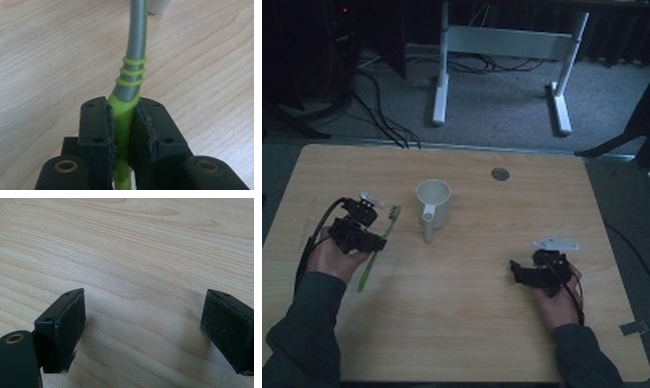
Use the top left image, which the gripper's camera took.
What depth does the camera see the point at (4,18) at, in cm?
Looks like 19.7 centimeters.

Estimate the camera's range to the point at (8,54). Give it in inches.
Somewhere near 7.5 inches.

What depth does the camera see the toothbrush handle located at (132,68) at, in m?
Roughly 0.096 meters.

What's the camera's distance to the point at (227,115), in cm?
The depth is 21.1 centimeters.

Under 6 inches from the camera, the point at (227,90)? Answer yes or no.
no

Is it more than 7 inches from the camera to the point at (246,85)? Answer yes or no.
yes

